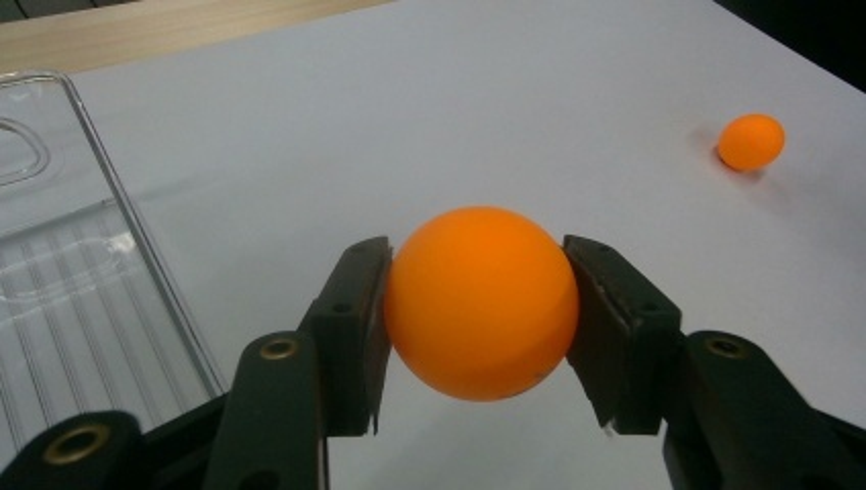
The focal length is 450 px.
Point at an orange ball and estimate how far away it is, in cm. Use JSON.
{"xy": [483, 286], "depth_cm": 6.7}
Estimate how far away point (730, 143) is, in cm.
31.8
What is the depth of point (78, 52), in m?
0.302
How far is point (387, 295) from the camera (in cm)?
8.6
